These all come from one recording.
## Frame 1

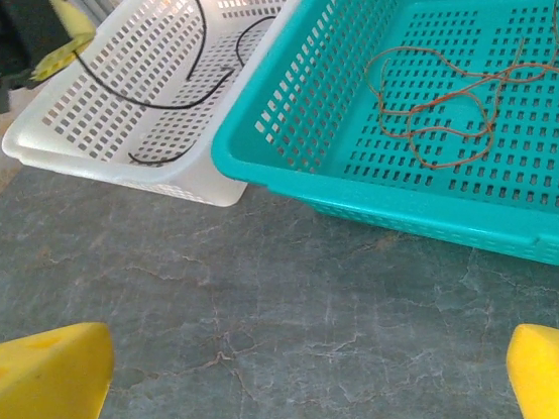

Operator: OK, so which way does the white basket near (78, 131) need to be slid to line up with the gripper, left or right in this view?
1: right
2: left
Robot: 1
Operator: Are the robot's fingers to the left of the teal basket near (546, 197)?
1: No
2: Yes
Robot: 2
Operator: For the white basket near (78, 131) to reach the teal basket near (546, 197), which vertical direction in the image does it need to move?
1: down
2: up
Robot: 1
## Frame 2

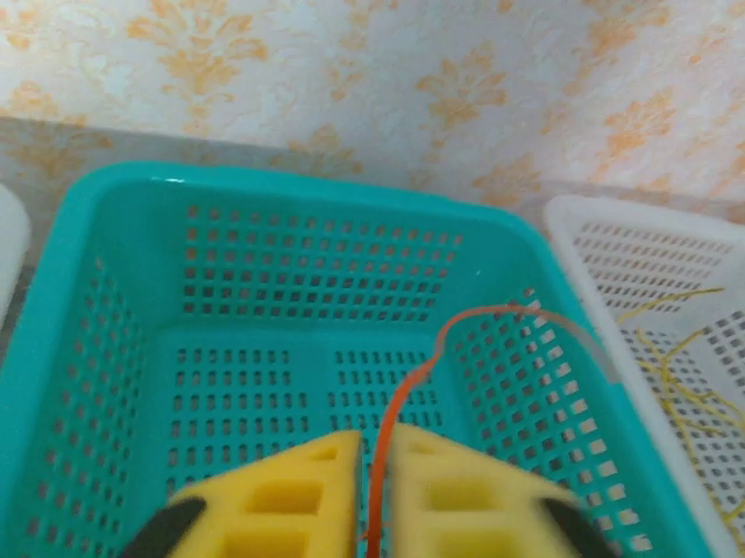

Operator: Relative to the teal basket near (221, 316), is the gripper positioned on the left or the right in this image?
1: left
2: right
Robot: 2
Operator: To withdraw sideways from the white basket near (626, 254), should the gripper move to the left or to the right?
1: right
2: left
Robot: 2
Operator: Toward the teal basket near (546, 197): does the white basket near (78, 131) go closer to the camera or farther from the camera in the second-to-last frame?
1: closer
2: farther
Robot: 1
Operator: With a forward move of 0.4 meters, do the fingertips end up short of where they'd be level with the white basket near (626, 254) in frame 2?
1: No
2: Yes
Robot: 1
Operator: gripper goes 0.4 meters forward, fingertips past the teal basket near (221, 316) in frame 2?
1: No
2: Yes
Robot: 2
